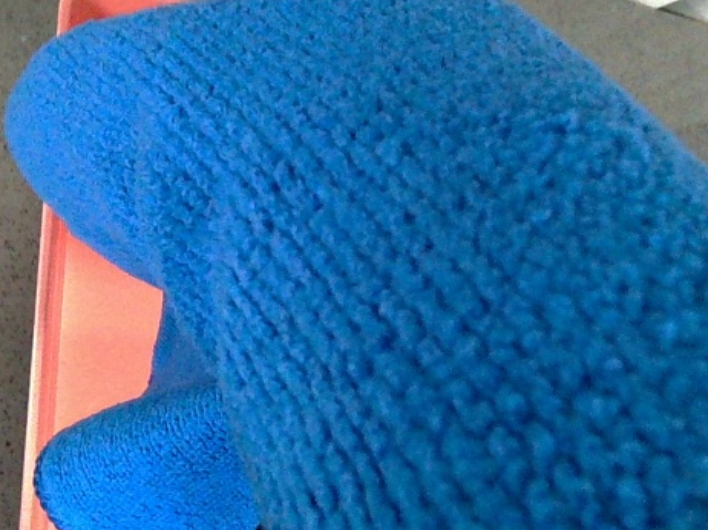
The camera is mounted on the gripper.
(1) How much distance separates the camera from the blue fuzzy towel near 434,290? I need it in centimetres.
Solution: It's about 6.4 centimetres away.
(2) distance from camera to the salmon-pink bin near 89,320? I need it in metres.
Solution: Estimated at 0.332 metres.
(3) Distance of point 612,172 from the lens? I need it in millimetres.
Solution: That's 68 millimetres.
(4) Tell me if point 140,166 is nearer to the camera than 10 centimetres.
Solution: Yes.
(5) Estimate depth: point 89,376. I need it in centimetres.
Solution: About 33.0 centimetres from the camera.
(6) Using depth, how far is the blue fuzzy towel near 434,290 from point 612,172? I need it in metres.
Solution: 0.024 metres
